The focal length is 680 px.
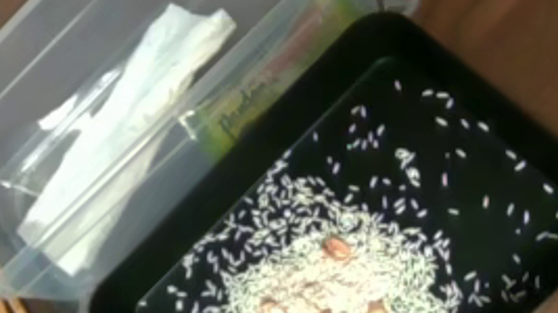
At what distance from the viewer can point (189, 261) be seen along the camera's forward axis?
1.455 feet

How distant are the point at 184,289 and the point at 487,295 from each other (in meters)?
0.189

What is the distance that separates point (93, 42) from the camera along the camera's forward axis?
0.510 metres

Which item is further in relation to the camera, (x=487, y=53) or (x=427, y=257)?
(x=487, y=53)

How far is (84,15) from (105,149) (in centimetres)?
10.4

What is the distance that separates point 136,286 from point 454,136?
0.741 feet

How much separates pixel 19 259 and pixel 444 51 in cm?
27.4

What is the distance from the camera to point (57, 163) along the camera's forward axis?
1.629 ft

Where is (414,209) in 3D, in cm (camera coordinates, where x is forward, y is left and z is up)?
(40.5, -8.0, -3.2)

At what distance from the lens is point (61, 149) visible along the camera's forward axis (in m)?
0.501

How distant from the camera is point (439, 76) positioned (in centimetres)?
42.2

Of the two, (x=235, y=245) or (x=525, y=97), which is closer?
(x=525, y=97)

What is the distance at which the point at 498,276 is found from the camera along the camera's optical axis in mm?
380

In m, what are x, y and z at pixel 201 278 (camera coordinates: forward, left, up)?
(0.437, 0.051, -0.080)

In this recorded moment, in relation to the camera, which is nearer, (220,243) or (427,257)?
(427,257)

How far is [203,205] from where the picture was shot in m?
0.441

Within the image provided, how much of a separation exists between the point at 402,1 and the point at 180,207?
0.190 m

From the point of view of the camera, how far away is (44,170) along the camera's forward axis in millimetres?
500

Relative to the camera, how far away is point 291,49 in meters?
0.405

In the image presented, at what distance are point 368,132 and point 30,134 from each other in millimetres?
261

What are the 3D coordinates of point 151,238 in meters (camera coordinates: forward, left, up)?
(0.443, 0.085, -0.055)
